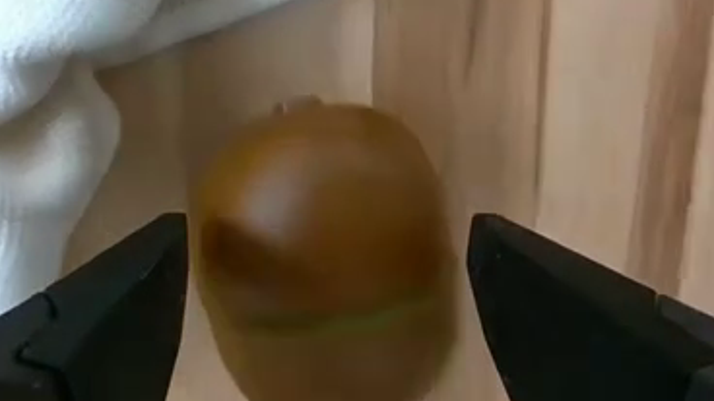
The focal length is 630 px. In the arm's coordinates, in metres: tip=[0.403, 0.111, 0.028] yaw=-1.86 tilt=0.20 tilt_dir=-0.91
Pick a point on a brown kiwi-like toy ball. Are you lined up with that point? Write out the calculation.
Brown kiwi-like toy ball: pixel (321, 289)
Going straight down, the gripper lands at: (333, 232)
Offset right in the image ≈ -0.002 m
Offset up in the image ≈ -0.011 m
Image right, in the arm's axes = (cos(yaw), sin(yaw)) = (cos(-1.86), sin(-1.86)) = (-0.285, -0.958)
Image up, in the arm's axes = (-sin(yaw), cos(yaw)) = (0.958, -0.285)
Move = offset right · image right + offset up · image up = -0.002 · (-0.285, -0.958) + (-0.011) · (0.958, -0.285) = (-0.010, 0.005) m
New position = tip + move = (0.403, 0.111) + (-0.010, 0.005) = (0.393, 0.116) m
Length of the move = √((-0.010)² + 0.005²) = 0.011 m
Lined up (within 0.02 m)? 0.011 < 0.02, so yes
